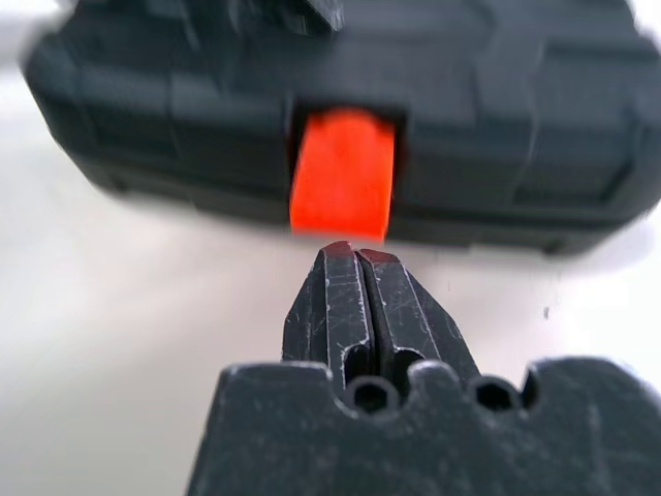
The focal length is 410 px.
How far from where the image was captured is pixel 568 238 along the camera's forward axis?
0.516 ft

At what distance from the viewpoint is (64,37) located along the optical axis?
138 millimetres

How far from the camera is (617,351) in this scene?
15.6 cm

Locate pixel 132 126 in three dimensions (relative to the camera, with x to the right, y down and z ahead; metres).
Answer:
(-0.064, -0.040, 0.137)

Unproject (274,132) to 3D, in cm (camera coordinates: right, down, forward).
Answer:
(-1.5, -3.5, 12.7)

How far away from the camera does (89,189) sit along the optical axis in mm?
184

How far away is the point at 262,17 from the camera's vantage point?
152mm

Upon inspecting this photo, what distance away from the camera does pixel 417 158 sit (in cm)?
12.7

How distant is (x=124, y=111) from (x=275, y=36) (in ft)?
0.191

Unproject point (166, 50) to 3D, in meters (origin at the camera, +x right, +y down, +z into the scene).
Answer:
(-0.053, -0.067, 0.138)

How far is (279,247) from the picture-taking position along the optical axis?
170 millimetres

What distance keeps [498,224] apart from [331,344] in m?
0.110

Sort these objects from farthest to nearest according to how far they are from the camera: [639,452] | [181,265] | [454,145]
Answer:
[181,265] → [454,145] → [639,452]

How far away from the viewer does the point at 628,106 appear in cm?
13.1

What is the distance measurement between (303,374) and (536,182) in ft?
0.380

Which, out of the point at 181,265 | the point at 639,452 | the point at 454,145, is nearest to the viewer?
the point at 639,452

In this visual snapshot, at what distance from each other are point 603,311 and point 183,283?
0.560ft

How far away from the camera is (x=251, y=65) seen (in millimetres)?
135

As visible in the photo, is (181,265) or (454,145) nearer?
(454,145)

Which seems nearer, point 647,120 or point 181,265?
point 647,120

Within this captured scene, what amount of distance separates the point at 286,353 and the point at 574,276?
0.158 meters

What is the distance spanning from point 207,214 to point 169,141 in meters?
0.045
